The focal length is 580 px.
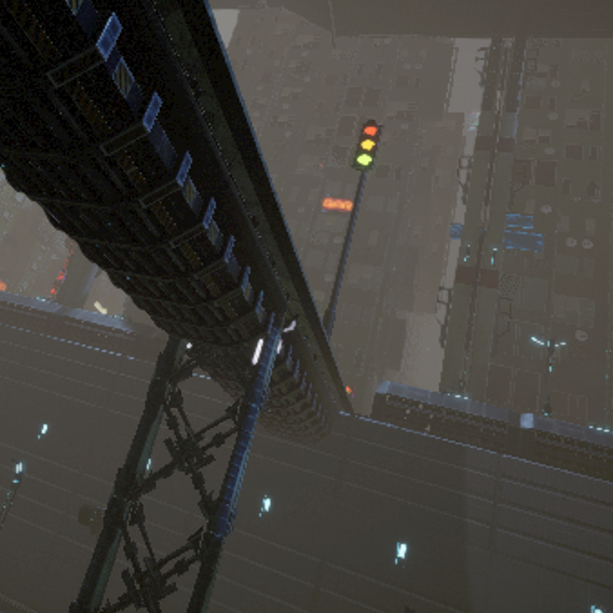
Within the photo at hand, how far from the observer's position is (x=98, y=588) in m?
14.1

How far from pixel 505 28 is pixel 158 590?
3741 cm

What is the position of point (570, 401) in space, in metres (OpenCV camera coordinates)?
(14.75, 5.09, 37.77)

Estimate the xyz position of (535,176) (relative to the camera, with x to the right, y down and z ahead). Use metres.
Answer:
(15.18, -9.14, 41.85)

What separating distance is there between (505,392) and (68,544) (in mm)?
25168

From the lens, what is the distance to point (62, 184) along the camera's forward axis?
8.15 m

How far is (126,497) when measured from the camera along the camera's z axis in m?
14.5

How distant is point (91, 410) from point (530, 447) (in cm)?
2015

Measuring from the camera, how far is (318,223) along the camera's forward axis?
43.0 meters

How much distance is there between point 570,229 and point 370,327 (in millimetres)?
14619

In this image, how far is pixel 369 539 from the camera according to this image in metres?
26.0

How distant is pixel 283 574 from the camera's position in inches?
1013

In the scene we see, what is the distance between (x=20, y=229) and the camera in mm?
69821

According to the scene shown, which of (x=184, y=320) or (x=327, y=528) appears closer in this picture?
(x=184, y=320)

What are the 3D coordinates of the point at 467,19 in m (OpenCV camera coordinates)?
(10.05, -18.51, 37.22)

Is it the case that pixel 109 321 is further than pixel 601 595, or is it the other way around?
pixel 109 321

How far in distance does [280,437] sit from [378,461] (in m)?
4.38

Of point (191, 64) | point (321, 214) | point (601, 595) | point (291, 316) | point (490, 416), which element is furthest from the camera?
point (321, 214)

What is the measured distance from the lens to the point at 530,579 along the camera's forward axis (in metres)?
24.9

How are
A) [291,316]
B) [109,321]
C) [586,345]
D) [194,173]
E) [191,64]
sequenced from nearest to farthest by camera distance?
[191,64] → [194,173] → [291,316] → [109,321] → [586,345]

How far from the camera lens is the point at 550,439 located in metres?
27.1

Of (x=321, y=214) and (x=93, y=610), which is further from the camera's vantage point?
(x=321, y=214)

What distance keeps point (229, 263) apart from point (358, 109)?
38.3 metres
